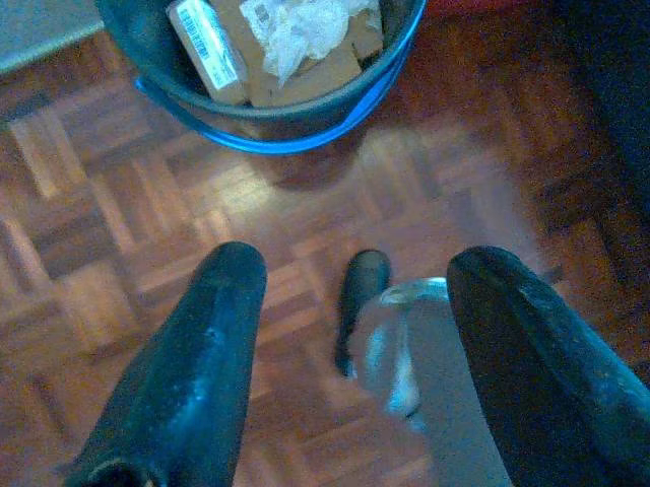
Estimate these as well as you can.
The camera's distance to the bin at <266, 95> comes out to 0.46 m.
The distance from the camera to the point at <229, 466> is 0.07 m.
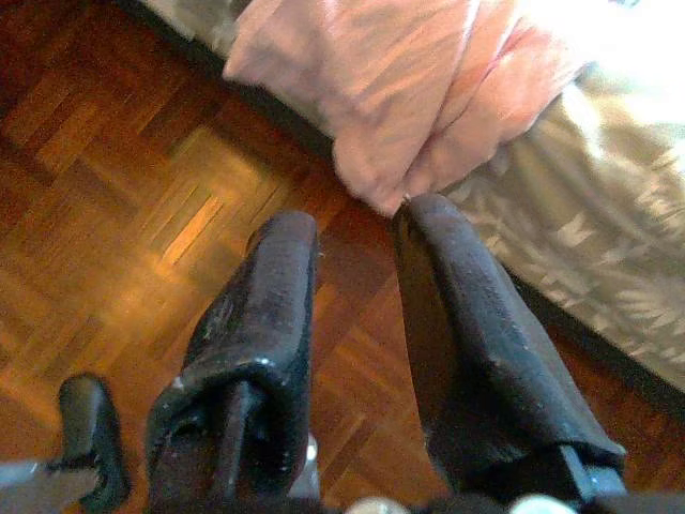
The camera's distance to the point at <386, 498> comes out to 0.67 m.
The distance from the camera to the point at <155, 291> is 0.67 m.
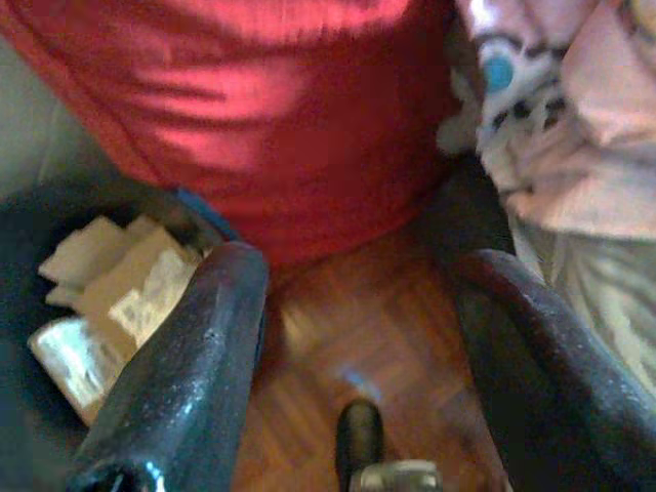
The camera's distance to the wooden parquet floor at <368, 328> comes out to 0.66 m.
The distance from the camera to the point at <338, 111> is 0.38 m.
